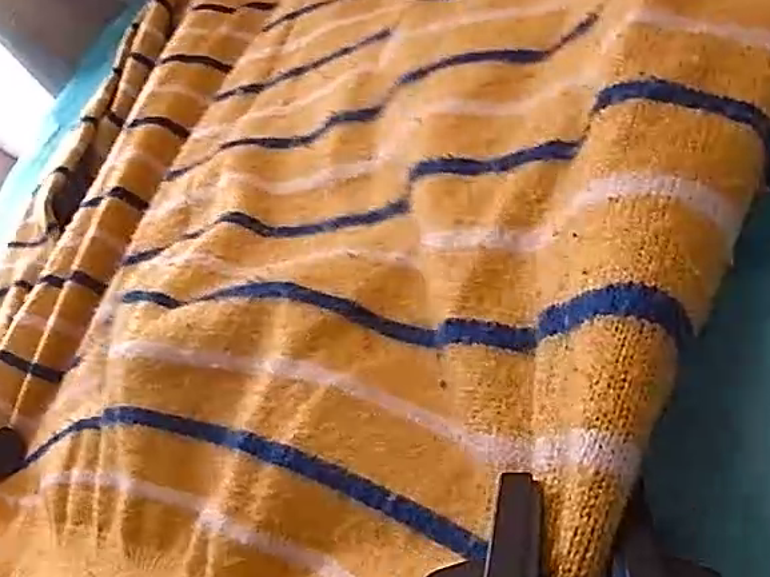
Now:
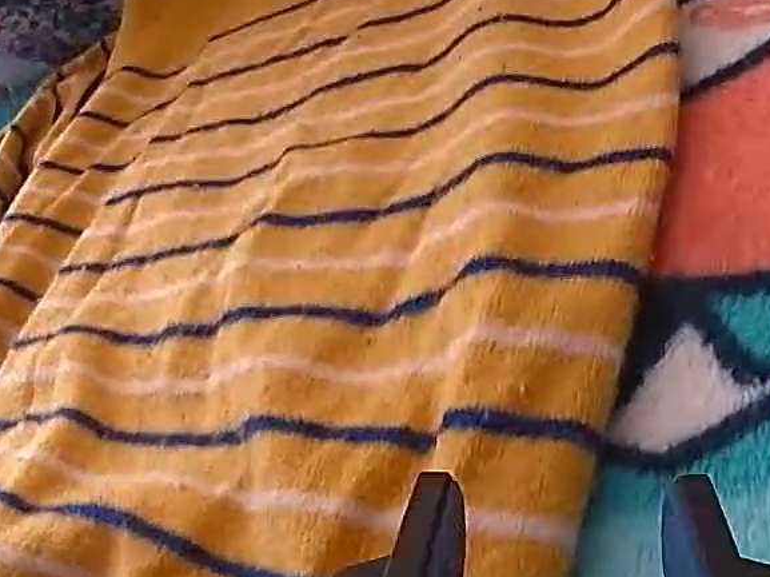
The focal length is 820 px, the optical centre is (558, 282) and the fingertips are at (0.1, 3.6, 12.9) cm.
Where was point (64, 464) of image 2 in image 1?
[221, 262]
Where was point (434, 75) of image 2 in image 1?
out of view
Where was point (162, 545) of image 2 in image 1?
[323, 308]
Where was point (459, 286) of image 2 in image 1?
[635, 20]
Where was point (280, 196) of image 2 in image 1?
out of view
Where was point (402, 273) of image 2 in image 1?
[568, 12]
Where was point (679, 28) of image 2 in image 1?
out of view
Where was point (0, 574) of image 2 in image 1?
[140, 370]
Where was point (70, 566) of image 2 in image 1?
[218, 353]
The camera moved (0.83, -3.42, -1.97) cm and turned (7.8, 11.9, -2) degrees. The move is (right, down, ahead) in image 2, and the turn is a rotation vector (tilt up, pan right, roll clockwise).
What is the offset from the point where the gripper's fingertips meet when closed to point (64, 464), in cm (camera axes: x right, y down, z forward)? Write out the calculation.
Same point in image 1: (221, 262)
Lens distortion: too large to triangulate
Estimated depth ≈ 22.6 cm
Right of the camera ≈ -16.0 cm
Down from the camera ≈ 5.9 cm
Offset = (right, down, depth) − fingertips = (-16.0, 5.9, 22.6) − (0.1, 3.6, 12.9) = (-16.1, 2.3, 9.7) cm
Between the fingers? no
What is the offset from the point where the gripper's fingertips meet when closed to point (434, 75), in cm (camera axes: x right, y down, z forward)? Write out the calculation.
Same point in image 1: out of view, so can't triangulate
Estimated depth ≈ 29.6 cm
Right of the camera ≈ -4.6 cm
Down from the camera ≈ -7.7 cm
Offset = (right, down, depth) − fingertips = (-4.6, -7.7, 29.6) − (0.1, 3.6, 12.9) = (-4.7, -11.3, 16.7) cm
Between the fingers? no
